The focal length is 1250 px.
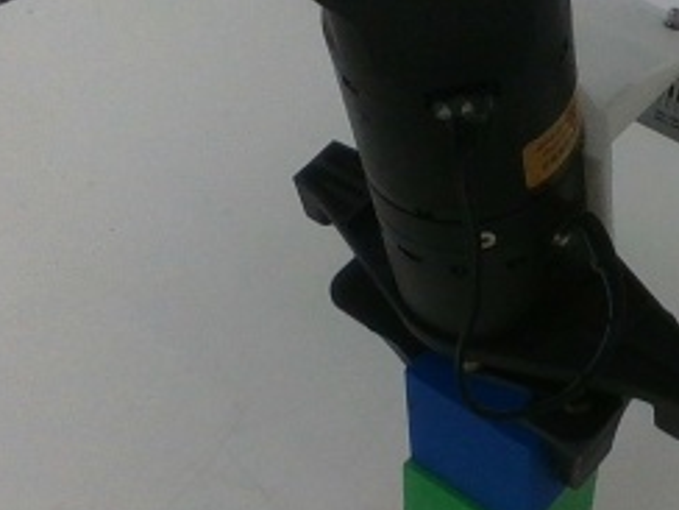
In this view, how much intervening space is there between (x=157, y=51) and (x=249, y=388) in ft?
0.882

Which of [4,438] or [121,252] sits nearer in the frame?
[4,438]

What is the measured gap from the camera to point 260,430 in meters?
0.567

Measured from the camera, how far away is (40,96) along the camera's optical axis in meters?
0.739

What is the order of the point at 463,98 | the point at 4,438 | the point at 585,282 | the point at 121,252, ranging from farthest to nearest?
the point at 121,252
the point at 4,438
the point at 585,282
the point at 463,98

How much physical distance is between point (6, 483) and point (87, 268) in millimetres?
127

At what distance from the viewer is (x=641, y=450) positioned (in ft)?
1.811

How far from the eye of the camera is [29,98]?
0.739 meters

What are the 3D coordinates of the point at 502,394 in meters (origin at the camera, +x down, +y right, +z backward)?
(0.041, 0.047, -0.363)

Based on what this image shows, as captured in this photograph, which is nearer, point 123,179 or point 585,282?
point 585,282

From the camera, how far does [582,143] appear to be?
29.4cm

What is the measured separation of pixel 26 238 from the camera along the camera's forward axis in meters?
0.657

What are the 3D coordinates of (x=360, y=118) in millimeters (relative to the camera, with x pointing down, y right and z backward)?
(-29, 5, -275)

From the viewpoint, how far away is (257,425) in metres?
0.568

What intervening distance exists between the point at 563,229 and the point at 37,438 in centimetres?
33.5

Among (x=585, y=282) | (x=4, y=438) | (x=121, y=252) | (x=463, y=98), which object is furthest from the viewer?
(x=121, y=252)

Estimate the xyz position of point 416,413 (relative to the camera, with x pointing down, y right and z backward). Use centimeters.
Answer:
(5.1, 2.4, -40.3)

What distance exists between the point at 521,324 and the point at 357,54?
0.102 metres

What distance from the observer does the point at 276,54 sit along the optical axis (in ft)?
2.534

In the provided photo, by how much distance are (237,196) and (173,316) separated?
0.089 m

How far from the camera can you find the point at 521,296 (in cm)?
31.1

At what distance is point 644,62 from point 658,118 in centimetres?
2.7

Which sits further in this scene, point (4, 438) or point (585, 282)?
point (4, 438)
